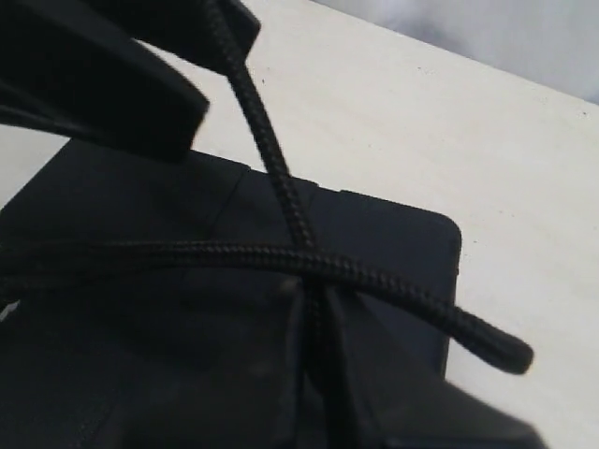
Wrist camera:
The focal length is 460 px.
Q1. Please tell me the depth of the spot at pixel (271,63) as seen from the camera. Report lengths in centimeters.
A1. 44.3

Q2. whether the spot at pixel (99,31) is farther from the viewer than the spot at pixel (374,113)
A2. nope

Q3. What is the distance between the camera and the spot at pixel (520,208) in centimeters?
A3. 32.0

